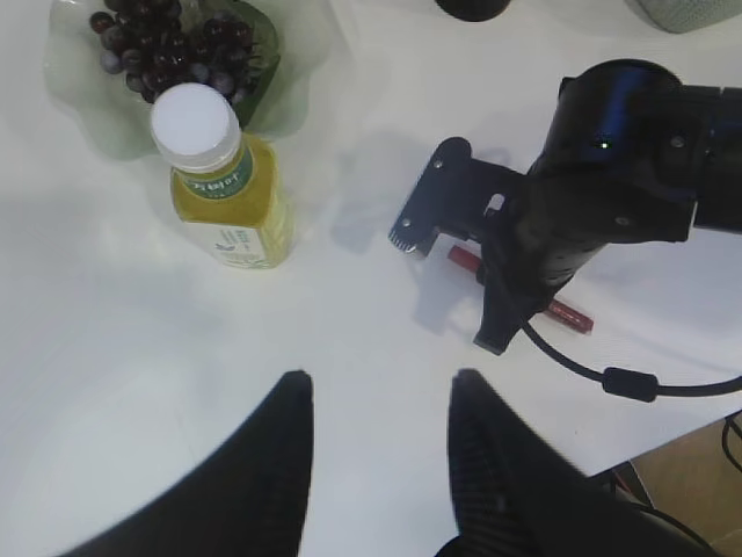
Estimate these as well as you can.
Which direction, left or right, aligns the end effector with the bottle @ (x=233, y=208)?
Left.

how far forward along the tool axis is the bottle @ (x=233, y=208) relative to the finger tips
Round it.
0.22 m.

